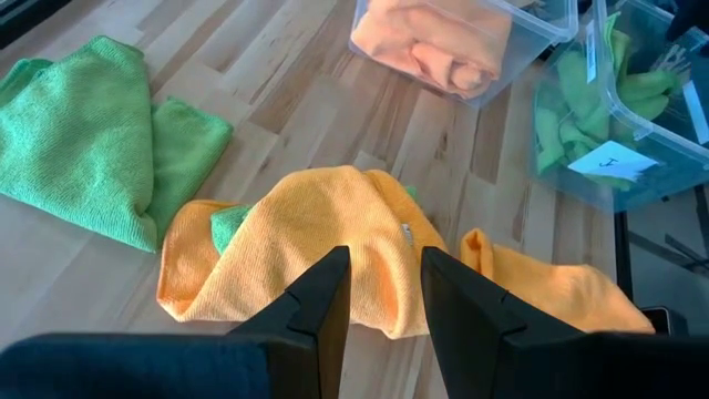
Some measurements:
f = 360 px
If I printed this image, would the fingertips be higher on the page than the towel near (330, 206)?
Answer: No
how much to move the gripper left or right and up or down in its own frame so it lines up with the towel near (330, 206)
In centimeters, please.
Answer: Left 3.5 cm and down 5.9 cm
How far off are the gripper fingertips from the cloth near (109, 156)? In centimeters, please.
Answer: Roughly 29.8 cm
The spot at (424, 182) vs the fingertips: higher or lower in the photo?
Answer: Higher
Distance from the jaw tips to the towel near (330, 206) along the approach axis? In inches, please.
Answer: Roughly 8.1 in
